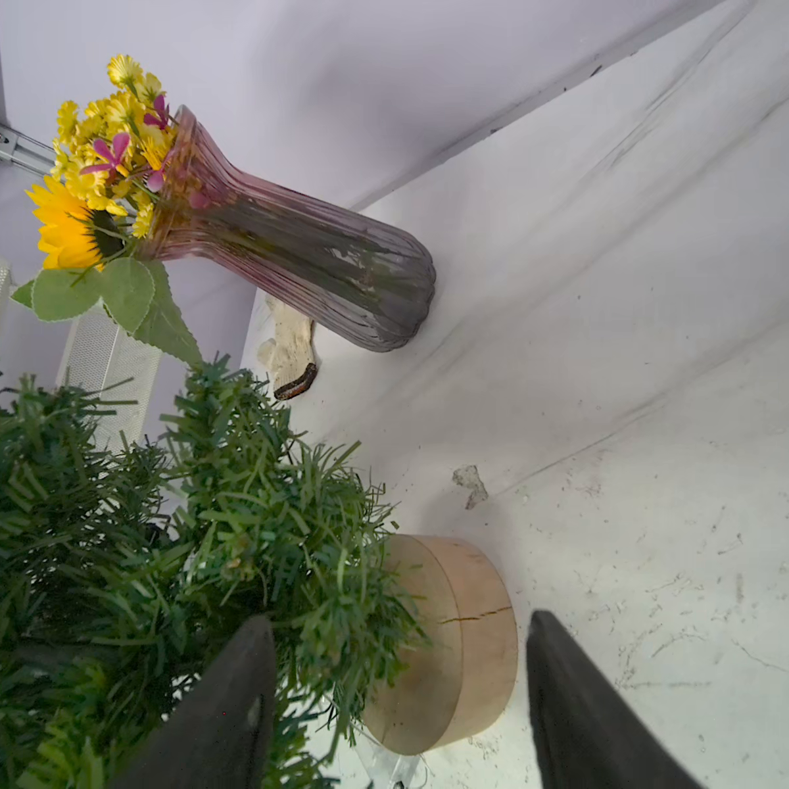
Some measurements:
1. For someone facing the camera, would it be right to tell them the vase at pixel (302, 260) is on their left compared to the tree at pixel (10, 546)?
Yes.
2. Starting above the tree at pixel (10, 546), does the gripper need to move right in the image to reach the vase at pixel (302, 260)?
Yes.
3. Suppose the gripper picks items starting from the bottom of the frame and working up. Which of the vase at pixel (302, 260) or the tree at pixel (10, 546) does it pick second?
The vase.
4. If the tree at pixel (10, 546) and the vase at pixel (302, 260) swapped places, would the tree at pixel (10, 546) look bigger to the camera afterward?
No.
